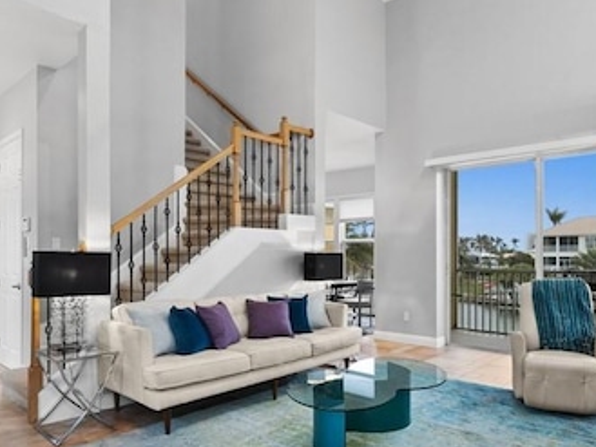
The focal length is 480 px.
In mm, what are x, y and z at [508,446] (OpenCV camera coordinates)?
(1334, 1413, 2890)

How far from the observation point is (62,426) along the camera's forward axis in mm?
3554

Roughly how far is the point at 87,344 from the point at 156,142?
2.68 m

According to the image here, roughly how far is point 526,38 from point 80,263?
522cm

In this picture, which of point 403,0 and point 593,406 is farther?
point 403,0

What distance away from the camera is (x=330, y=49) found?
20.0ft

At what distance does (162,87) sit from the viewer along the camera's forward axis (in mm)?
5805

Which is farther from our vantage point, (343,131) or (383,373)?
(343,131)

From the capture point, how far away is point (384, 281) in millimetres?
6746

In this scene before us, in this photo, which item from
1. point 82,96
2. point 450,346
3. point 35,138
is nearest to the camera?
point 82,96

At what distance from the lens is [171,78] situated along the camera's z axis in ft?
19.3

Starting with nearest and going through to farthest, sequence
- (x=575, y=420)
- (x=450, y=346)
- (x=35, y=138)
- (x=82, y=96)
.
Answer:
1. (x=575, y=420)
2. (x=82, y=96)
3. (x=35, y=138)
4. (x=450, y=346)

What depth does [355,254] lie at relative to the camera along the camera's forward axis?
10.2 m

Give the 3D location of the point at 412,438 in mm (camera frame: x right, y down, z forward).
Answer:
(756, 1420, 3047)

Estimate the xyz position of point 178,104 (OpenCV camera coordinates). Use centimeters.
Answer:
(-137, -138, 589)

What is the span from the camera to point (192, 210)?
5759 millimetres

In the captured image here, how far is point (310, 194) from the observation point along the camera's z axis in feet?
19.0

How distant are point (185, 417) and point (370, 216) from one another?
709 cm

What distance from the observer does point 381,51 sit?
6.89m

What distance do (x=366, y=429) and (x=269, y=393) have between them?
1.25 metres

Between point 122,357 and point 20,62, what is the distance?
296 cm

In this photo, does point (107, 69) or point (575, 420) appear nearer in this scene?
point (575, 420)

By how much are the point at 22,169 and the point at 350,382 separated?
402cm
